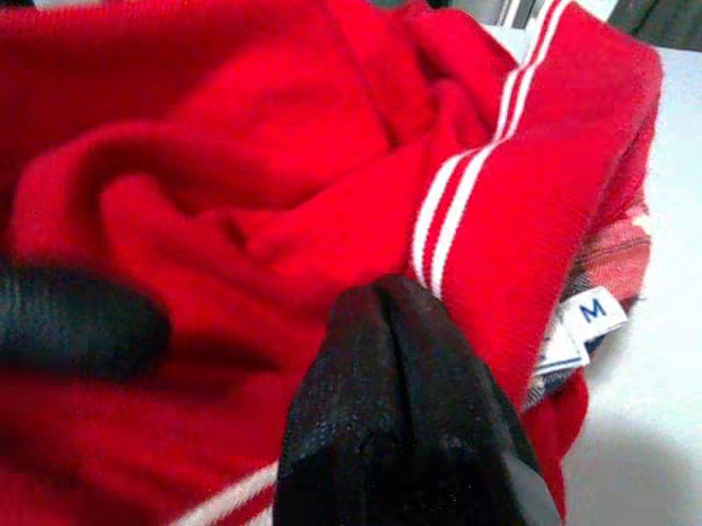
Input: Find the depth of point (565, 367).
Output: The scene depth at point (565, 367) is 100 millimeters.
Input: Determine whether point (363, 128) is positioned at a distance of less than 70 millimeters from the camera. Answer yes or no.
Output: no
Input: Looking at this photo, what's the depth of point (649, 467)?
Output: Along the camera's viewing axis, point (649, 467) is 112 millimeters out.
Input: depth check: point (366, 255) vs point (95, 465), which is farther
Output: Of point (366, 255) and point (95, 465), the camera is farther from point (366, 255).
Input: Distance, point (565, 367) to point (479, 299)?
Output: Point (565, 367) and point (479, 299) are 30 millimeters apart.
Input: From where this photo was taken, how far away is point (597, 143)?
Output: The distance from the camera to point (597, 143) is 97 millimeters.
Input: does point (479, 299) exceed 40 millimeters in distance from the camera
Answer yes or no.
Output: yes
